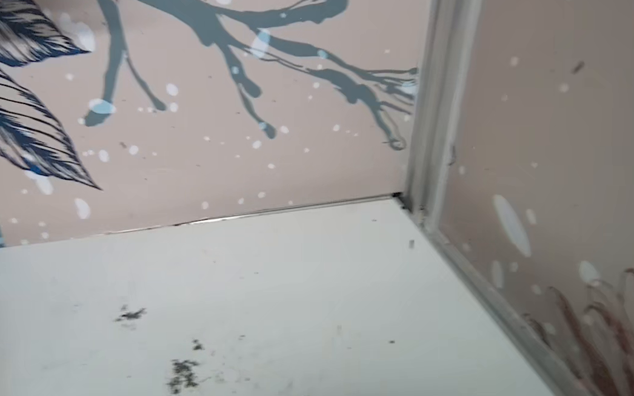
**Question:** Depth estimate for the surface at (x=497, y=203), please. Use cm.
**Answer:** It's about 48.2 centimetres away.

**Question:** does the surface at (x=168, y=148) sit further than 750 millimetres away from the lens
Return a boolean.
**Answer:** false

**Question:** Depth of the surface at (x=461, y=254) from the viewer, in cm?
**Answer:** I'd say 56.0 centimetres.

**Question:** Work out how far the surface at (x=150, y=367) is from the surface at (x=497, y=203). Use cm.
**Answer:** They're about 38.1 centimetres apart.

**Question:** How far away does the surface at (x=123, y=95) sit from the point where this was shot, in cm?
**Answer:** It's 44.6 centimetres away.

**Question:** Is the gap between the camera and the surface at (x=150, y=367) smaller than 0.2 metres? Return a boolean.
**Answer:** false

